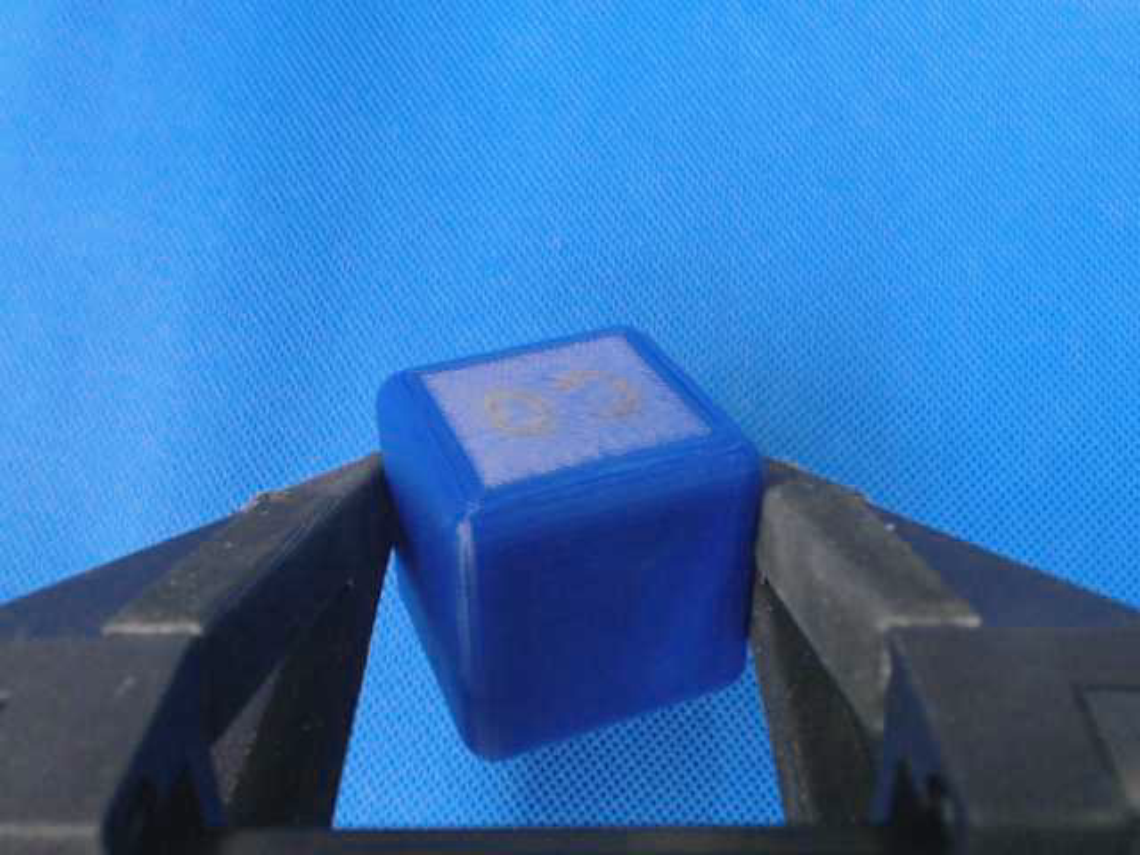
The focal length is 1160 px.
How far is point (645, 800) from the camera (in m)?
0.187
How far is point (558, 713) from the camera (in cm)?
14.2
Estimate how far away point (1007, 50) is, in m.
0.228
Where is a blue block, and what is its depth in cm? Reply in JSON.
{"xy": [561, 535], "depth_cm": 12.9}
